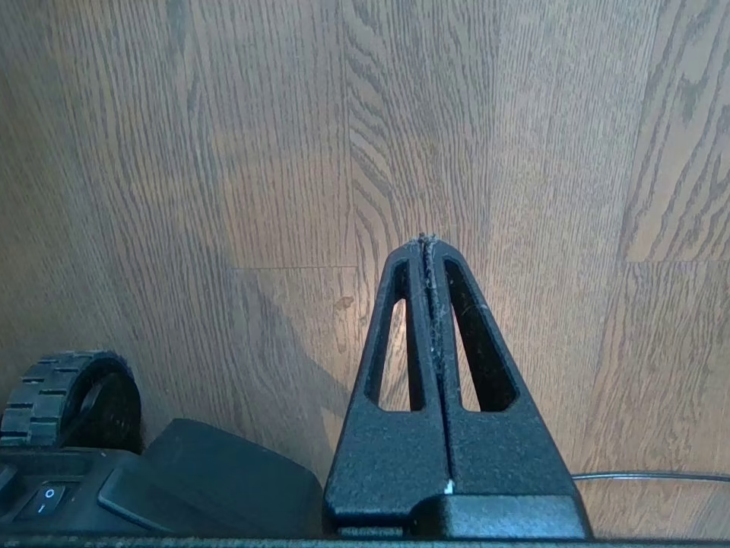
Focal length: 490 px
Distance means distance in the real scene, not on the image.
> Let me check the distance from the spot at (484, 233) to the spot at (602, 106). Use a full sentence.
The distance of the spot at (484, 233) from the spot at (602, 106) is about 14.6 centimetres.
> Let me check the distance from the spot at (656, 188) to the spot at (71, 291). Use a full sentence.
The distance of the spot at (656, 188) from the spot at (71, 291) is about 57.5 centimetres.
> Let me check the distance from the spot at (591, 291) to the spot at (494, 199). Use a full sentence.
The distance of the spot at (591, 291) from the spot at (494, 199) is about 13.9 centimetres.
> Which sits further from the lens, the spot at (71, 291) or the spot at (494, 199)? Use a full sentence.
Given the spot at (494, 199) and the spot at (71, 291), the farther one from the lens is the spot at (71, 291).
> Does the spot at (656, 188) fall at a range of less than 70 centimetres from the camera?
Yes
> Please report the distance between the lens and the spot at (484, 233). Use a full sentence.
The spot at (484, 233) has a depth from the camera of 45.4 centimetres.
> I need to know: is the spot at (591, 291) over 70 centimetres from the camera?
No
